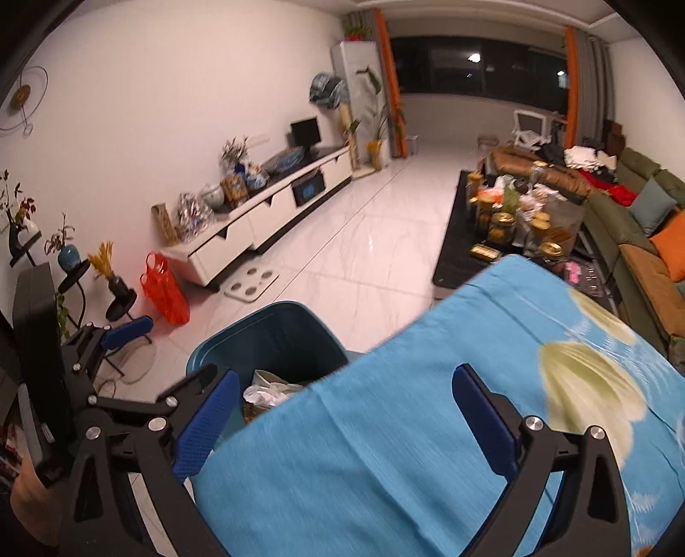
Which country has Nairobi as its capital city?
Kenya
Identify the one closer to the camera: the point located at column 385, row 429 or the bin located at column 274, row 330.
point located at column 385, row 429
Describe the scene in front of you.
This is a living room with a shiny pale tiled floor, a long white low cabinet along the left wall and a sofa on the right. A dark table in the middle is crowded with jars and other items, and a wide dark window is at the far end. Close to you are a surface covered in blue floral fabric and an open bin with some rubbish in it.
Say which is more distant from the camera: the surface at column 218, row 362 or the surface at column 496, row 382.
surface at column 218, row 362
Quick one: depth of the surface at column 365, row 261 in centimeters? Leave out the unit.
153.1
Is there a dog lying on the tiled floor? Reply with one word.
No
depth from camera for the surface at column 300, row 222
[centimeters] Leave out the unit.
204.8
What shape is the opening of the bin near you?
A rectangle with rounded corners
